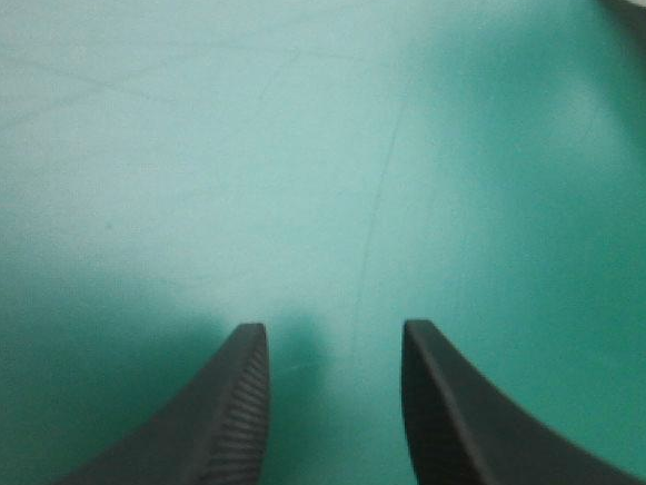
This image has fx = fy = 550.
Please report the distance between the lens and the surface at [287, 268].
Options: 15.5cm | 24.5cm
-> 15.5cm
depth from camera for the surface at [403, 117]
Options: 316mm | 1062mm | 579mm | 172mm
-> 172mm
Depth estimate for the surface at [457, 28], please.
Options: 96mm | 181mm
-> 181mm
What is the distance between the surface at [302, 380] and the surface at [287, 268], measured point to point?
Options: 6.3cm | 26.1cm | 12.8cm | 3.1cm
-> 3.1cm
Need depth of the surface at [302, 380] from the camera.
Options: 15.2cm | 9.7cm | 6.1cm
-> 15.2cm
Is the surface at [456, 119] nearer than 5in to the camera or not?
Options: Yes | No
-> No
